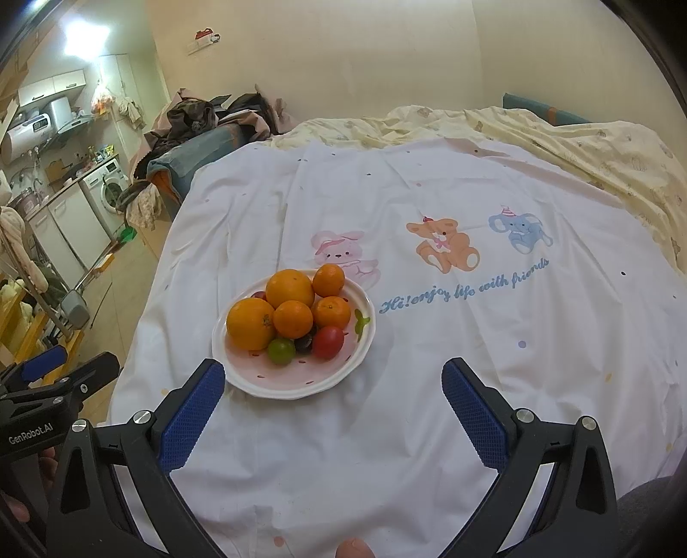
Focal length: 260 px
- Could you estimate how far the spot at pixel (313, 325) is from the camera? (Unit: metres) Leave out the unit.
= 0.313
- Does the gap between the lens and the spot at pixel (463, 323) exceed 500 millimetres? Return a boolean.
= False
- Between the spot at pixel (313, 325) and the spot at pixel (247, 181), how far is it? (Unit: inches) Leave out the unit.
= 20.0
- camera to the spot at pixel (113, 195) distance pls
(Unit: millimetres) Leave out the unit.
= 1909
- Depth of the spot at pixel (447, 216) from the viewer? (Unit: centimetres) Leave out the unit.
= 43.1
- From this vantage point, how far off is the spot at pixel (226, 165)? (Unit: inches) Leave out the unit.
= 24.8
